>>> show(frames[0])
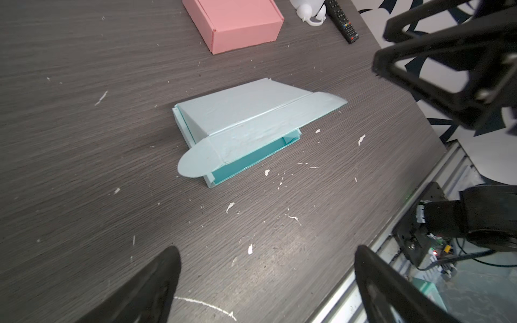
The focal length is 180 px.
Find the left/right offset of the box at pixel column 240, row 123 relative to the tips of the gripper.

2.1cm left

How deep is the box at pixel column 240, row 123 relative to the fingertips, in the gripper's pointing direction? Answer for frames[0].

10.3cm

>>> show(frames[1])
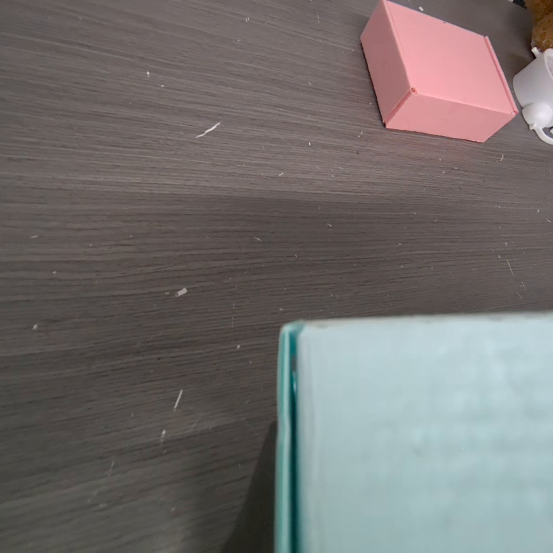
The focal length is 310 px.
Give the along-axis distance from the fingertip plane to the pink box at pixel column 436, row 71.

27.8cm

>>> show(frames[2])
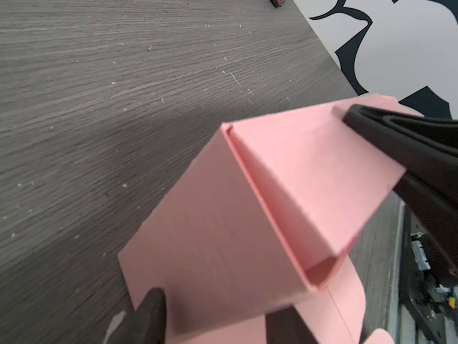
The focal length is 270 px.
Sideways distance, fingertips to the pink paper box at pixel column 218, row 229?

0.2cm right

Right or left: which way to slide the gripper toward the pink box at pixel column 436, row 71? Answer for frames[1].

Right

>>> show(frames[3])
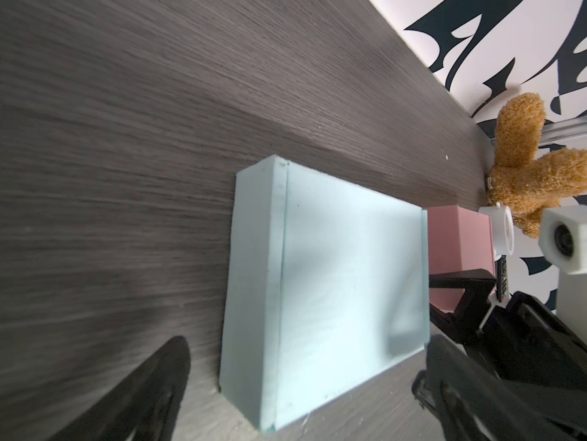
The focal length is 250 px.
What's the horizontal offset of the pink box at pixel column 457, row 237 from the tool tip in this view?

16.3cm right

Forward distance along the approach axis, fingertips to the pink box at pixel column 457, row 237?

15.8cm

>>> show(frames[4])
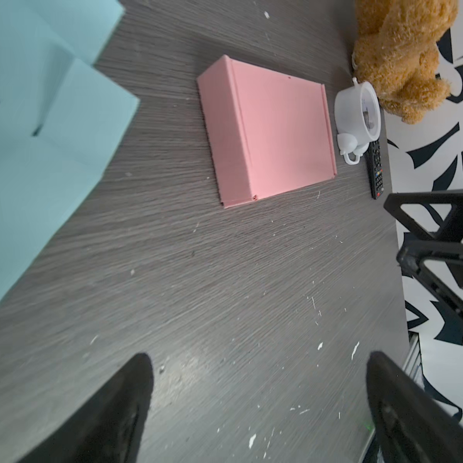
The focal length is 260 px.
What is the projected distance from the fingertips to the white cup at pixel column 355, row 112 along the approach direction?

36.0cm

